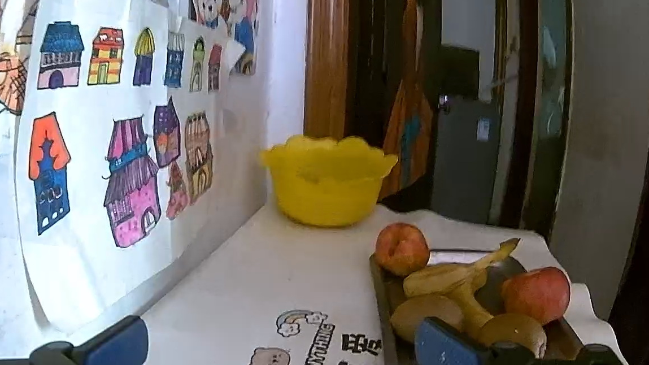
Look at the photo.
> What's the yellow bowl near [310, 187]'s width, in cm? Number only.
16.3
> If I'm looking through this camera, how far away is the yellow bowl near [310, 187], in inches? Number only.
23.4
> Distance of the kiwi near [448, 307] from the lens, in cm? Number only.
33.8
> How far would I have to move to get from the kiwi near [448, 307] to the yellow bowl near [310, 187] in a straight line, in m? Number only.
0.301
